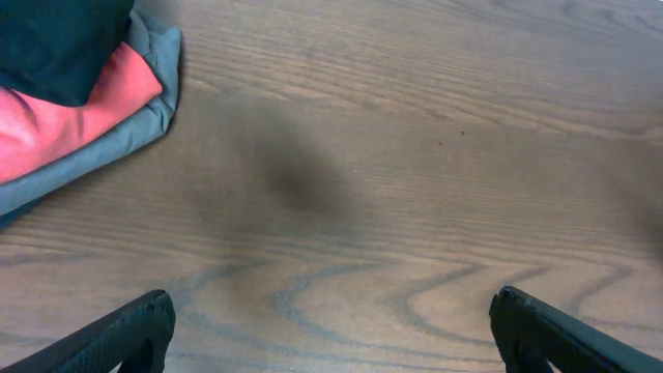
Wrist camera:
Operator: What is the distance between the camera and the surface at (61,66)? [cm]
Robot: Close to 19.7 cm.
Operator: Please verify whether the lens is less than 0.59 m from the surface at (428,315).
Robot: yes
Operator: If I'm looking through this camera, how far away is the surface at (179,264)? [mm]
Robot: Somewhere near 290 mm.
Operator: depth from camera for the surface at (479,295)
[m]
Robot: Around 0.335 m.
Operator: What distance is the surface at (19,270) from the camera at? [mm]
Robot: Close to 264 mm.
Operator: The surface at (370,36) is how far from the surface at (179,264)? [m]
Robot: Around 0.358 m, point to point.
